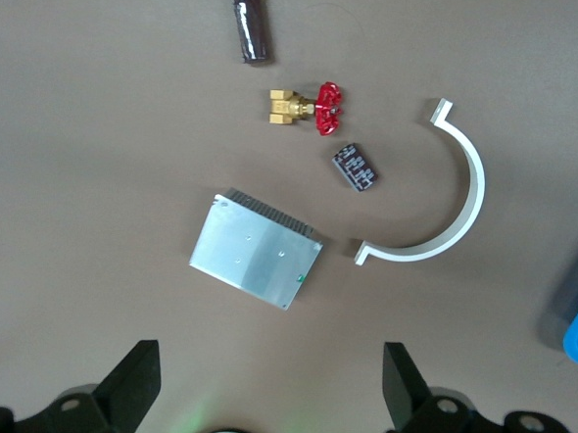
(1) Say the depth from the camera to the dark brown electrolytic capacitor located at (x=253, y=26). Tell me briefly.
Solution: The depth is 0.372 meters.
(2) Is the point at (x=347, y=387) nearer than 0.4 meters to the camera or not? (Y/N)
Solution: N.
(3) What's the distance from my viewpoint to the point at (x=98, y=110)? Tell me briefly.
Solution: It's about 0.443 meters away.
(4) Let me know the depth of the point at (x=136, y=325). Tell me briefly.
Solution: About 0.542 meters from the camera.
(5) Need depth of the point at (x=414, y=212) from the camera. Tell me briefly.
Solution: Roughly 0.433 meters from the viewpoint.
